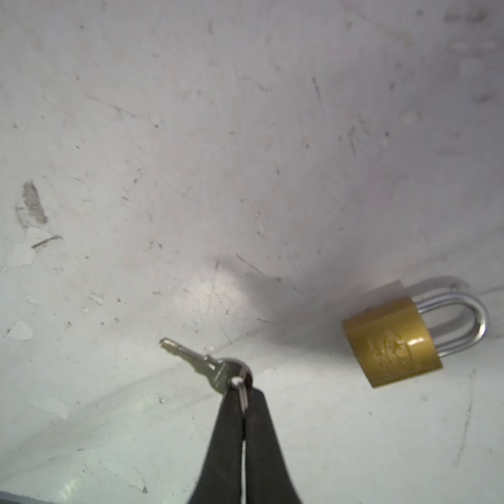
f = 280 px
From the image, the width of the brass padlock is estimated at 24mm.
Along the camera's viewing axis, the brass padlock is 94mm out.
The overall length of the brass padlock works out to 44mm.
